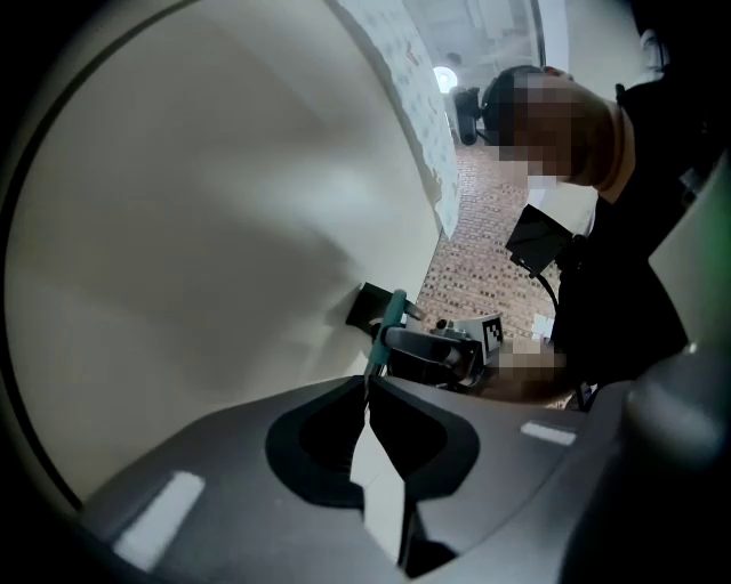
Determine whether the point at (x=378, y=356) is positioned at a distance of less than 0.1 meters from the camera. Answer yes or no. No
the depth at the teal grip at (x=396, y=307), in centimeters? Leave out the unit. 21.6
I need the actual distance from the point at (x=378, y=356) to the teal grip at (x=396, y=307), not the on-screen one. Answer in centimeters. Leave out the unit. 6.5
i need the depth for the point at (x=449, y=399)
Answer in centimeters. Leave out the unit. 6.5
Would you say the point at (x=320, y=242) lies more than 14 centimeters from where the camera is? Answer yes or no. Yes
